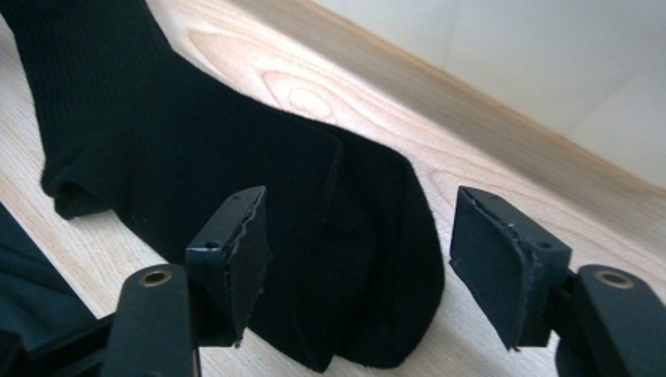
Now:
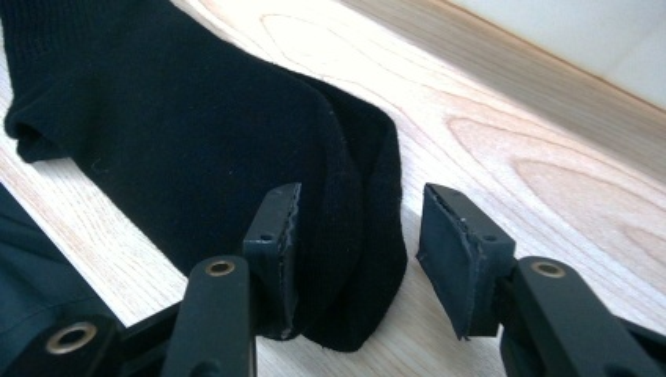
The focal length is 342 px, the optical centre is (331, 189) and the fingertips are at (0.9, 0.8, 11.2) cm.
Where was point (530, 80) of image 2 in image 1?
[502, 137]
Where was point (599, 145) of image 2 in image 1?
[562, 197]
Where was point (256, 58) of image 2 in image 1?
[274, 109]
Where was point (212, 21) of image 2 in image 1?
[225, 79]
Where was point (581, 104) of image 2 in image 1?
[547, 159]
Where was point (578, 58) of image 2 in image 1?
[543, 120]
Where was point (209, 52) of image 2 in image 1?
[231, 106]
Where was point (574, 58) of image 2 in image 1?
[539, 120]
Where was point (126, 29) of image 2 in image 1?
[152, 89]
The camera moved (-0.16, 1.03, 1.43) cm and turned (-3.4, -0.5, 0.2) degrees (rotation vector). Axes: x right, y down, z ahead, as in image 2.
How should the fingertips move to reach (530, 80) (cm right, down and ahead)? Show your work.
In image 1: (502, 137)
Lens distortion: small
Without the rotation = (502, 137) rotated by (3.4, 0.5, -0.2) degrees = (507, 115)
Shift in y = 115 - 80 = 35 px
Pixels from centre = 115 - 189 = -74 px
Depth = (focal length * move down - pixels from centre * move ahead) / shift = (342 * 1.03 - (-74) * 1.43) / 35 = (352.26 - (-105.82)) / 35 = 458.08 / 35 = 13.1 cm
Right of the camera = (x - centre x) * depth / focal length = (530 - 331) * 13.1 / 342 = 7.6 cm
Down from the camera = (y - centre y) * depth / focal length = (80 - 189) * 13.1 / 342 = -4.2 cm
From the fingertips = (right, down, depth) - fingertips = (7.6, -4.2, 13.1) - (0.9, 0.8, 11.2) = (6.7, -5.0, 1.9) cm
Would the fingertips close on that exact spot? no
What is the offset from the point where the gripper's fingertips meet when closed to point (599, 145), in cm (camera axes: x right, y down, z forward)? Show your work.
In image 1: (562, 197)
Lens distortion: small
Without the rotation = (562, 197) rotated by (3.4, 0.5, -0.2) degrees = (566, 176)
Shift in x = 566 - 599 = -33 px
Pixels from centre = 566 - 331 = 235 px
Depth = (focal length * move right - pixels from centre * move ahead) / shift = (342 * (-0.16) - 235 * 1.43) / (-33) = (-54.72 - 336.05) / (-33) = -390.77 / (-33) = 11.8 cm
Right of the camera = (x - centre x) * depth / focal length = (599 - 331) * 11.8 / 342 = 9.2 cm
Down from the camera = (y - centre y) * depth / focal length = (145 - 189) * 11.8 / 342 = -1.5 cm
From the fingertips = (right, down, depth) - fingertips = (9.2, -1.5, 11.8) - (0.9, 0.8, 11.2) = (8.3, -2.3, 0.6) cm
Would the fingertips close on that exact spot? no
